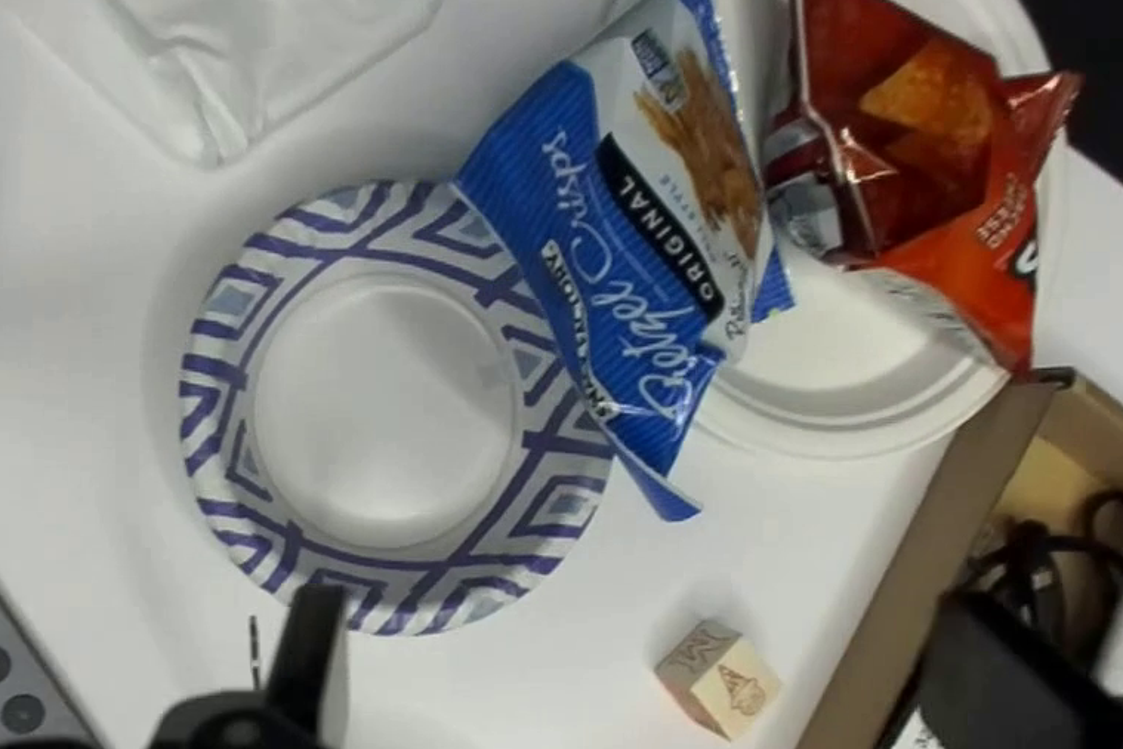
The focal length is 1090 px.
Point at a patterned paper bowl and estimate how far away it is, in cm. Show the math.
Pixel: (394, 443)
Edges: (275, 222), (476, 619)
Apparent size = sqrt((476 - 275)^2 + (619 - 222)^2) = 445 px
Physical size ≈ 14.4 cm
Depth = focal length * physical size / apparent size = 1090 * 14.4 / 445 = 35.3 cm
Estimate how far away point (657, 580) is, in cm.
42.5
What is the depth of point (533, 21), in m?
0.40
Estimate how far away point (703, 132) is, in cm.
35.4
